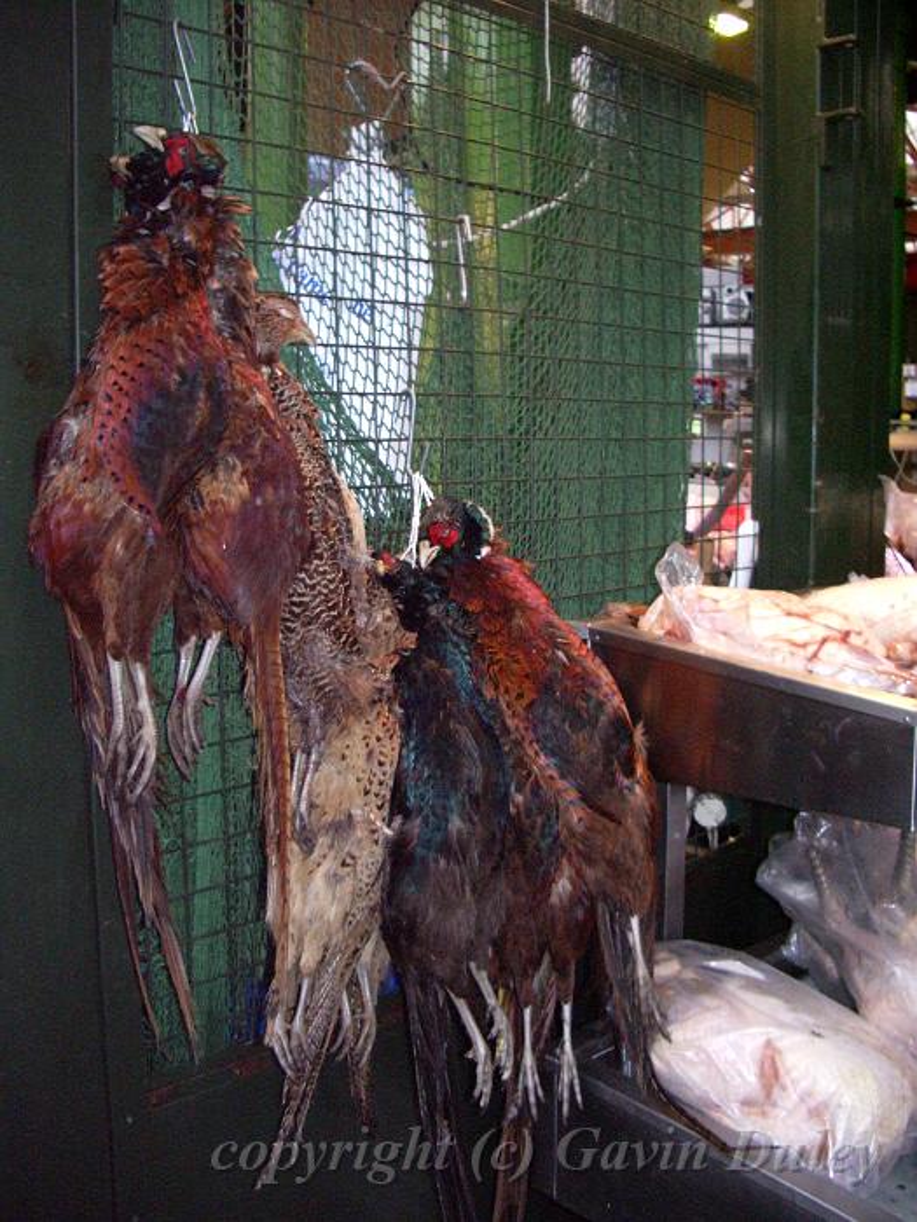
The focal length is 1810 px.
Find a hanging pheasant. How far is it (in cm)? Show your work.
Pixel: (135, 491)
Endpoints: (149, 1008), (156, 135)
Span in pixels = sqrt((156 - 149)^2 + (1008 - 135)^2) = 873 px
True span ≈ 78.0 cm
Depth = focal length * true span / span in pixels = 1810 * 78.0 / 873 = 161.7 cm
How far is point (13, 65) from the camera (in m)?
1.735
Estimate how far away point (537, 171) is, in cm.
231.2
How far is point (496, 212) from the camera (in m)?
2.221
